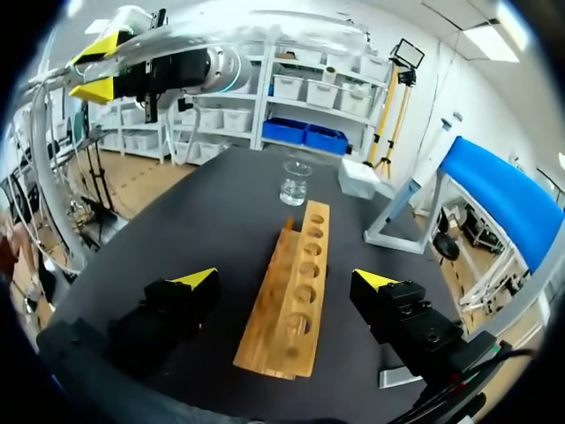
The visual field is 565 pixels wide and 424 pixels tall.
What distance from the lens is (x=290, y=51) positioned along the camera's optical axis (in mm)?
1457

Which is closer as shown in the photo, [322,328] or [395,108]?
[322,328]

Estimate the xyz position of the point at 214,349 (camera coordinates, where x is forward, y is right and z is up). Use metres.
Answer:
(0.156, -0.082, -0.164)

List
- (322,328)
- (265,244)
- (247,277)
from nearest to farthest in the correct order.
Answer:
1. (322,328)
2. (247,277)
3. (265,244)

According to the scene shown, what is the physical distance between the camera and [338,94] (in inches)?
58.79

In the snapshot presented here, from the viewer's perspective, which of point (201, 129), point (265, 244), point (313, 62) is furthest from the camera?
point (201, 129)

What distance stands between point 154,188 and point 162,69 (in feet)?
6.604

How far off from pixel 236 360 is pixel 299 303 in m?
0.101

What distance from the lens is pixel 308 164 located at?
0.680 m

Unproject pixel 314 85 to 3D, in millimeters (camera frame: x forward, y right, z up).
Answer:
(1373, 250, 1060)

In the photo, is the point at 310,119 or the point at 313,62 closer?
the point at 313,62

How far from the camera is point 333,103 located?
158.2 centimetres

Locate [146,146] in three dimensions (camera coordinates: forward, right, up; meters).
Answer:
(2.185, -2.157, 0.932)

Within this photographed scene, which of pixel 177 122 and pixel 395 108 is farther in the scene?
pixel 177 122

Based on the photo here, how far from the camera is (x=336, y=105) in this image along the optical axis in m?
1.580

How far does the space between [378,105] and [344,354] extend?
220.8cm

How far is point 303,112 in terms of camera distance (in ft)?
6.816

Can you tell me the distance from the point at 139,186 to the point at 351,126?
263.5cm

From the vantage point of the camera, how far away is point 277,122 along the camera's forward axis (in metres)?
2.011

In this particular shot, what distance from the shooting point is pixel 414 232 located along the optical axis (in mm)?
417

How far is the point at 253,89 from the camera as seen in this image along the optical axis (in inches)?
67.48

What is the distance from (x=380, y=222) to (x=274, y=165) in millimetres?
402

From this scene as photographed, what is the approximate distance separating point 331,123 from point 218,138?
143.3 centimetres
